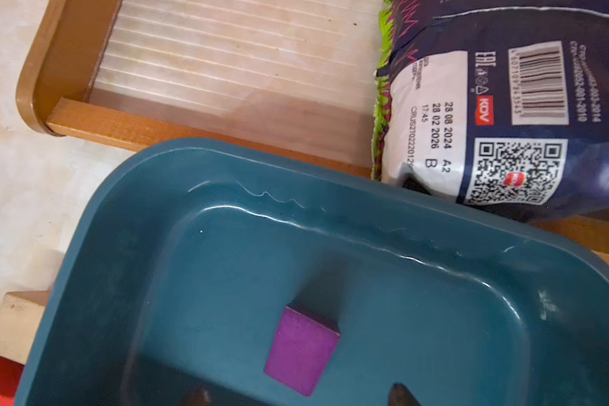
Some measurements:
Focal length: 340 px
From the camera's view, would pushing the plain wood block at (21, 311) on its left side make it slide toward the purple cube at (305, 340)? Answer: Yes
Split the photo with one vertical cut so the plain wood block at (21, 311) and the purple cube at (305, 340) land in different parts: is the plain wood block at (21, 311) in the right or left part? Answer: Left
